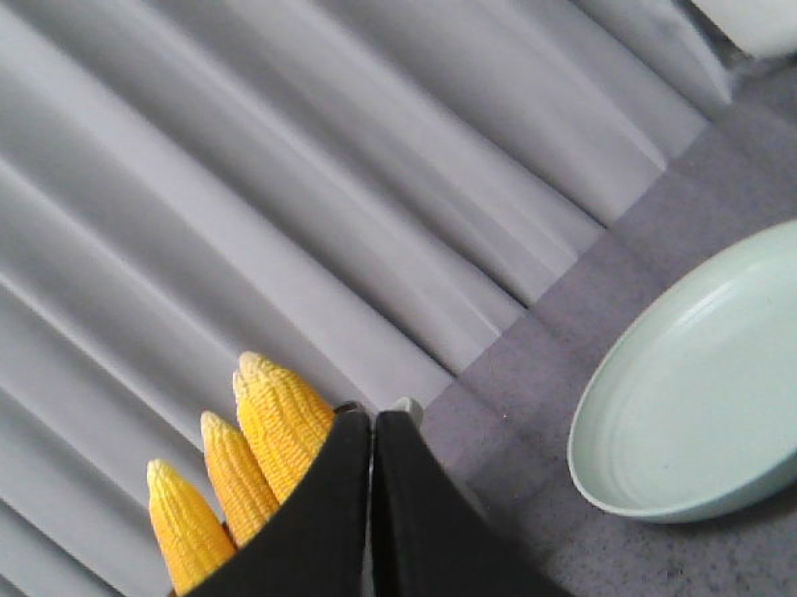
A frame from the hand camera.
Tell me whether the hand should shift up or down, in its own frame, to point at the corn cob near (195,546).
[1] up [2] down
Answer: [2]
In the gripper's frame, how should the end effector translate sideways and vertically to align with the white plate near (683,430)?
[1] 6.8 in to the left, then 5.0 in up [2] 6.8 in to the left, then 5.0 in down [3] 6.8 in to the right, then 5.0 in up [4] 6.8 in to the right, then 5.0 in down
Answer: [4]
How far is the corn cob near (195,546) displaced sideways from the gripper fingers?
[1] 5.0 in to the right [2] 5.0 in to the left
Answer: [2]
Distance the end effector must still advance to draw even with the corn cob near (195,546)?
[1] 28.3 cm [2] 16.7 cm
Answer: [1]
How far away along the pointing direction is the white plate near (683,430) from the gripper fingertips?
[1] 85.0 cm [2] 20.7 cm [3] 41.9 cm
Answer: [2]
